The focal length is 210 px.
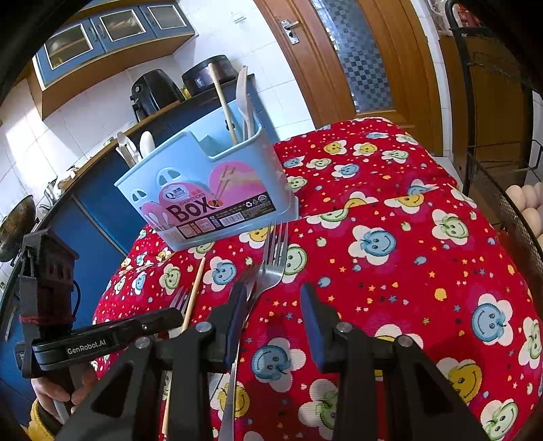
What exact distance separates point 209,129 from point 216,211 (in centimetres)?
9.7

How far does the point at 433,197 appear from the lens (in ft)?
0.475

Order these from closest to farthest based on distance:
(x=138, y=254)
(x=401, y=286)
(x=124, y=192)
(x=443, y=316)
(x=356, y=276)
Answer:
(x=443, y=316)
(x=401, y=286)
(x=356, y=276)
(x=124, y=192)
(x=138, y=254)

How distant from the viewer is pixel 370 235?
0.515ft

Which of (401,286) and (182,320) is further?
(182,320)

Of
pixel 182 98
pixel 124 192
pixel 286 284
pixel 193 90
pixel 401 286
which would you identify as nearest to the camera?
pixel 401 286

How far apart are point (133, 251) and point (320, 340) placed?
17.13 inches

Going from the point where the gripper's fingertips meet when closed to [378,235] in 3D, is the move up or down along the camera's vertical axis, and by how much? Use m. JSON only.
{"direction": "up", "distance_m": 0.037}

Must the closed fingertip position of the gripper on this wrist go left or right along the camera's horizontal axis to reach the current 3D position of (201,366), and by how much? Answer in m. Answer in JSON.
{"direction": "left", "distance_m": 0.025}

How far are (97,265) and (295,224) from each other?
0.657 m

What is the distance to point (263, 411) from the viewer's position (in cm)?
9.8

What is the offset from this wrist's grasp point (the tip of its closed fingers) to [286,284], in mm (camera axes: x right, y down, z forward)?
(11, 3, 36)

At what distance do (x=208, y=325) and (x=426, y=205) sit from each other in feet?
0.611

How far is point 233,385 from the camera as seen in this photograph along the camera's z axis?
0.120m

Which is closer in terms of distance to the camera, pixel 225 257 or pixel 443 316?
pixel 443 316

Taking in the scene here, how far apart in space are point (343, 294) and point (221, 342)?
3.73 inches

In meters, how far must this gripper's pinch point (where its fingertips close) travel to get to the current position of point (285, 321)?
0.030

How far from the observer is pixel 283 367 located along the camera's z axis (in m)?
0.116

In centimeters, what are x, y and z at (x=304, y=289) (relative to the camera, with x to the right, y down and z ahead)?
(1.8, 3.0, 11.1)

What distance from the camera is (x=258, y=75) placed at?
3.508 ft

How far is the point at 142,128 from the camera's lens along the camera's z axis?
1.905ft

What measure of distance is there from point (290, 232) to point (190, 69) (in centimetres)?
128.3

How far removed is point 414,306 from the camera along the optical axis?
0.339 ft

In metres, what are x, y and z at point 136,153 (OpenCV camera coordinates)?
(-0.189, -0.115, 0.230)

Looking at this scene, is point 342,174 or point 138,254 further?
point 138,254

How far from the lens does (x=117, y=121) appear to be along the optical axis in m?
0.836

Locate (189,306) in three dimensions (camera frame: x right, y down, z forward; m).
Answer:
(-0.082, 0.070, 0.186)
